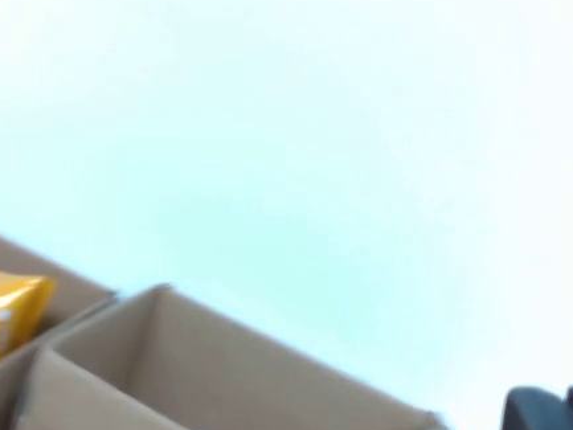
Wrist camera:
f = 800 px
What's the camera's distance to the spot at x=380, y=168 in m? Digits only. 0.612
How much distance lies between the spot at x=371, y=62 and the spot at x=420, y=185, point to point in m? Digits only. 0.098
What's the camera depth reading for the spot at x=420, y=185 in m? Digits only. 0.604
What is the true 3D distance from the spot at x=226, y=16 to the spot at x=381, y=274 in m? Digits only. 0.234
